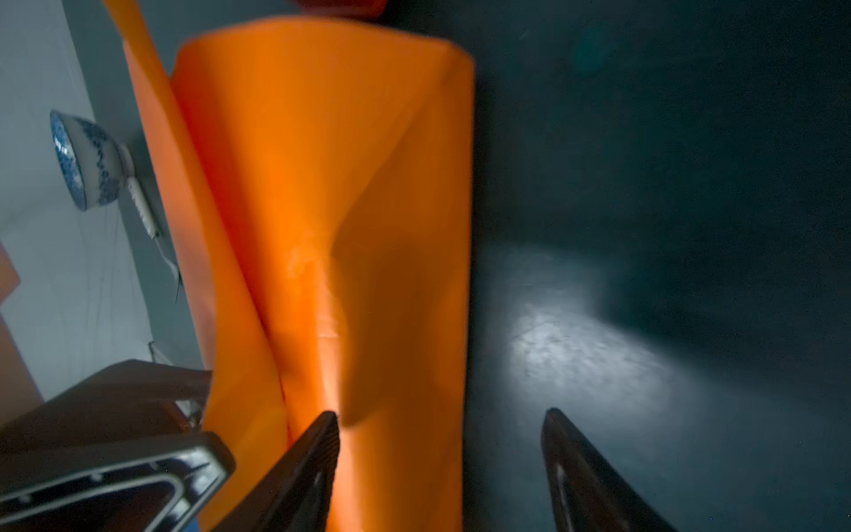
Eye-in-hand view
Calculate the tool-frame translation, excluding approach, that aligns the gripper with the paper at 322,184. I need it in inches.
1.3 inches to the left, 2.6 inches up

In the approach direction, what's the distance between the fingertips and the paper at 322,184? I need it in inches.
1.0 inches

